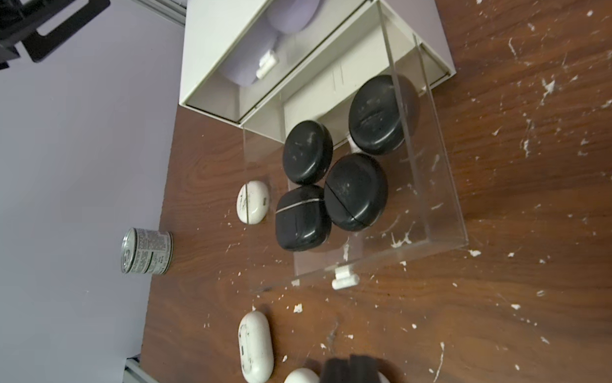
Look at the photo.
Which sits in front relative to the camera, the point at 35,338 or the point at 592,123?
The point at 592,123 is nearer.
Say how far the point at 208,148 is from the point at 592,123.
It comes to 0.541 m.
What is the distance between the point at 35,338 and the point at 535,367, measured point to point?
~0.753 m
